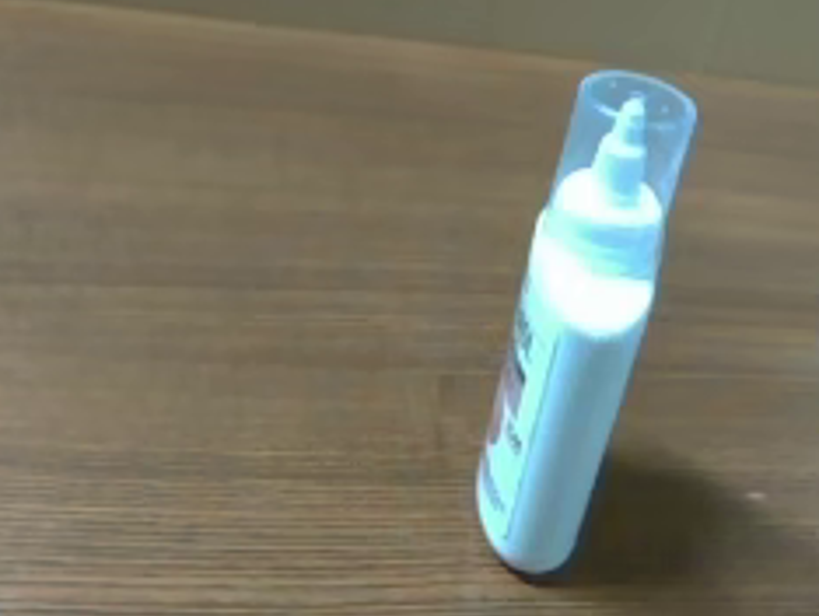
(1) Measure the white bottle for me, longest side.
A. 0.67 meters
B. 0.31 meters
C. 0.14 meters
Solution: C
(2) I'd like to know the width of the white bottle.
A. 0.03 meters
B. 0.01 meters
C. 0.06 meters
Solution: A
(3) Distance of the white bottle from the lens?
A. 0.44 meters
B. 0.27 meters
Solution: B
